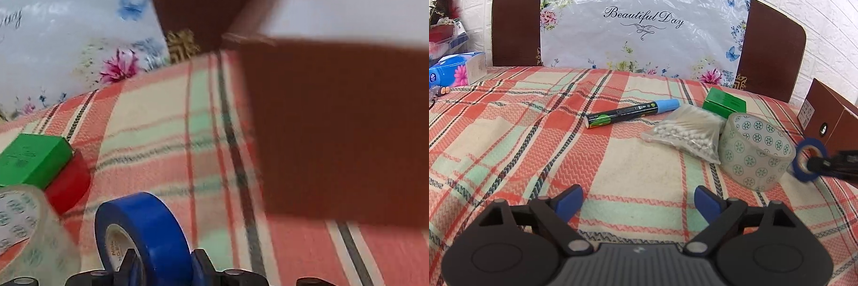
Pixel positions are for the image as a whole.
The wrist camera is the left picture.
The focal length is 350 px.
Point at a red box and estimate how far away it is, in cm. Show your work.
Location: (71, 185)
Edges: (58, 174), (84, 195)
Size in the image = sqrt((84 - 58)^2 + (195 - 174)^2) = 33 px
Real size ≈ 2.6 cm
Distance = focal length * real size / size in the image = 350 * 2.6 / 33 = 27.6 cm
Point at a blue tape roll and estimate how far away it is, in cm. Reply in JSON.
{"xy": [148, 241], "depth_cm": 11.8}
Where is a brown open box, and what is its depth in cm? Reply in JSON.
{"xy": [390, 105], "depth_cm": 10.3}
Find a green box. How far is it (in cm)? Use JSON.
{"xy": [26, 163], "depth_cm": 24.3}
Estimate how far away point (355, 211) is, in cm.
15.1
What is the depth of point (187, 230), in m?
0.200
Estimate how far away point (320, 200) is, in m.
0.157
